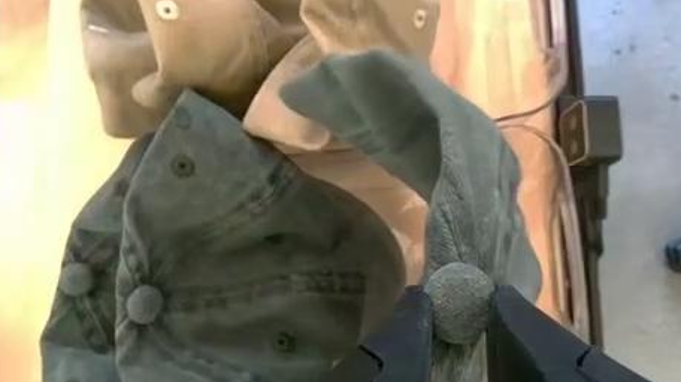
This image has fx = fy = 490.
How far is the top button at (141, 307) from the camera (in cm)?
20.6
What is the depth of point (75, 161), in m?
0.400
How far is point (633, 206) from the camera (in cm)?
109.7
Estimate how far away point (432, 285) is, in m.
0.101
